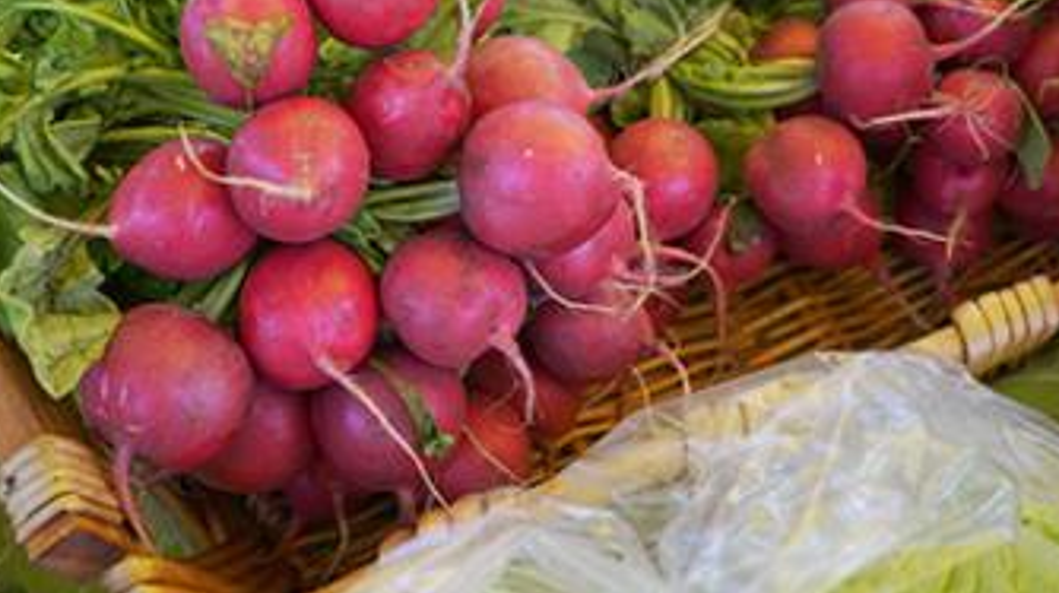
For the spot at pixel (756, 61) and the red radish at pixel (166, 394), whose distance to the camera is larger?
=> the spot at pixel (756, 61)
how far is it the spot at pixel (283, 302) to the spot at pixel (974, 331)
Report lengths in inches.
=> about 7.1 inches
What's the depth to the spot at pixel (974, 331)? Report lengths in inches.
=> about 24.1 inches
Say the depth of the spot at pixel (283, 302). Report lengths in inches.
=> about 21.5 inches
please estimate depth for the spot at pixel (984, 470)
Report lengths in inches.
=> about 21.7 inches
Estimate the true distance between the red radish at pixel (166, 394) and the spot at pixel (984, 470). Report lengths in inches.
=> about 7.2 inches
